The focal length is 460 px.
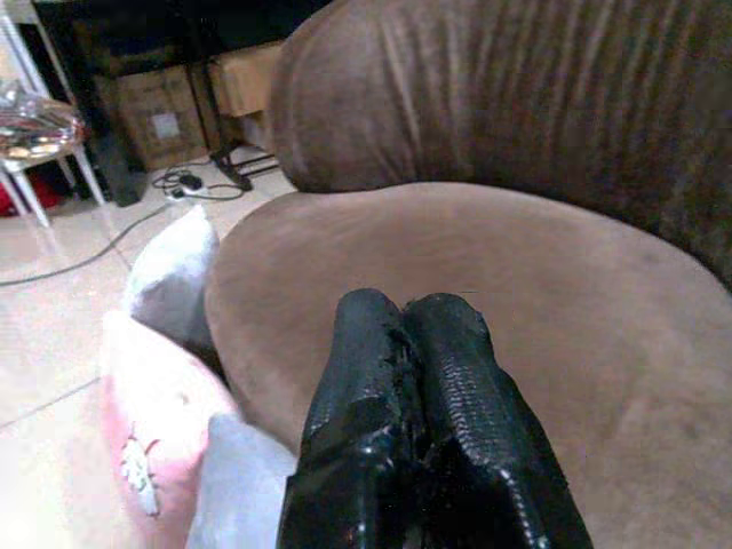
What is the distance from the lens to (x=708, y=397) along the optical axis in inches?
14.45

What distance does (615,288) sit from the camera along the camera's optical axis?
476 millimetres

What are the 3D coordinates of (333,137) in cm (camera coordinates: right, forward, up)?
(-5.1, 73.5, 21.3)

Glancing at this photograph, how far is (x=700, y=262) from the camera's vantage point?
0.530 meters

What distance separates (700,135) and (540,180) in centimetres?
20.8

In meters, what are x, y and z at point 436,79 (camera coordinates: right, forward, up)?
(0.112, 0.725, 0.302)

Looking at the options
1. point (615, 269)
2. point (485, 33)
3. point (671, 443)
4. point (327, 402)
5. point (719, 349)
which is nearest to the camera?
point (327, 402)

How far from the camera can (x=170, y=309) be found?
2.020ft

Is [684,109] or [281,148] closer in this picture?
[684,109]

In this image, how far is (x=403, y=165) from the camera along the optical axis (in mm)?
781

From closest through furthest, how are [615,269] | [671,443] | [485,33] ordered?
[671,443]
[615,269]
[485,33]

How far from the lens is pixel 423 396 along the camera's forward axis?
0.068 m

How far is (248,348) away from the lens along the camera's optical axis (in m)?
0.481

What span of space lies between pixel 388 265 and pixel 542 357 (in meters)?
0.192

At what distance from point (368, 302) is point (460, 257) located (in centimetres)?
45.4

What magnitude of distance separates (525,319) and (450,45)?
485mm

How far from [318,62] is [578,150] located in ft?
1.322

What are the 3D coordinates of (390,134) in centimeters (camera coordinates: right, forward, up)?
(4.2, 75.4, 22.4)

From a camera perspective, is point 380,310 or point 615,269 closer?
point 380,310

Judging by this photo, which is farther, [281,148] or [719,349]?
[281,148]

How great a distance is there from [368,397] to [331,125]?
71.3cm

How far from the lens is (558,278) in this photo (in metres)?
0.488

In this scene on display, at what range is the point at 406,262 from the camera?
1.700 feet
